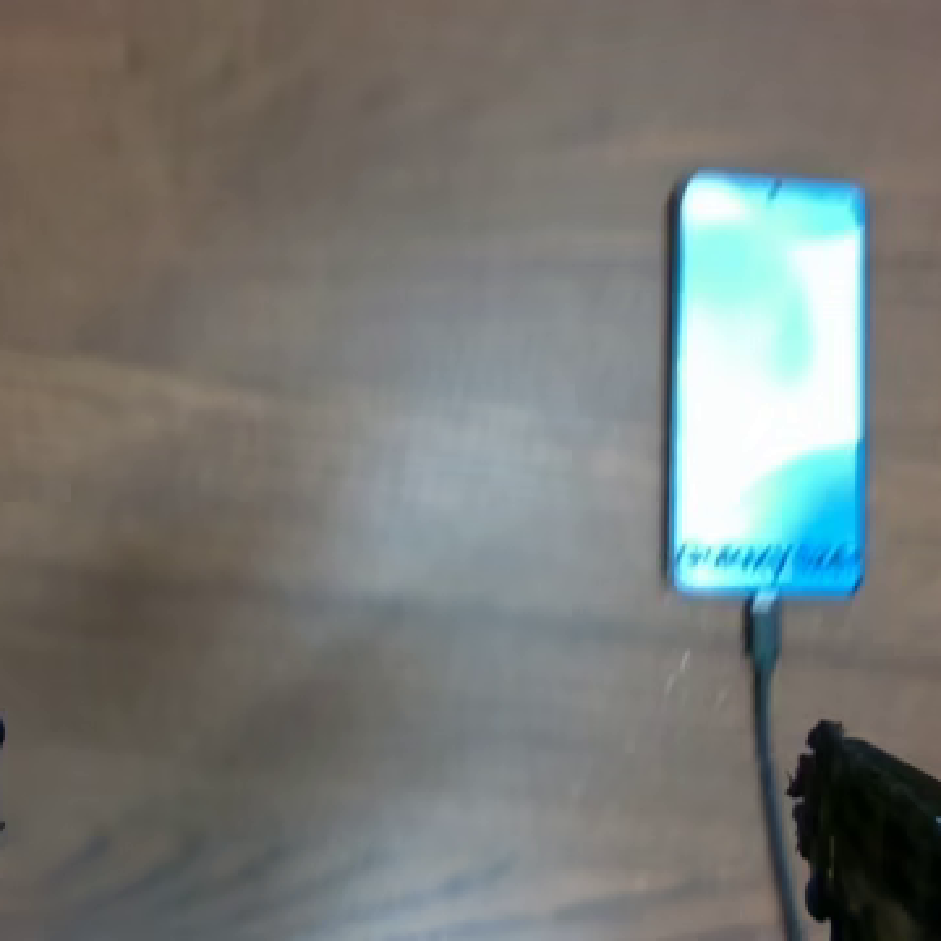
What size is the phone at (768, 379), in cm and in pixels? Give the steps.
Actual span ~ 15.8 cm
Edges: (766, 592), (770, 176)
Apparent span = sqrt((770 - 766)**2 + (592 - 176)**2) = 416 px
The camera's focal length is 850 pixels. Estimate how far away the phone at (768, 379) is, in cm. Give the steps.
Distance from the camera = focal length * actual span / apparent span = 850 * 15.8 / 416 = 32.3 cm
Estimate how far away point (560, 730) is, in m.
0.311
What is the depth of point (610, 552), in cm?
31.7
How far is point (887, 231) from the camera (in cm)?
33.6
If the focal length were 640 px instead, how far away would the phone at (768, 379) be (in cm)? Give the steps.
Distance from the camera = focal length * actual span / apparent span = 640 * 15.8 / 416 = 24.3 cm
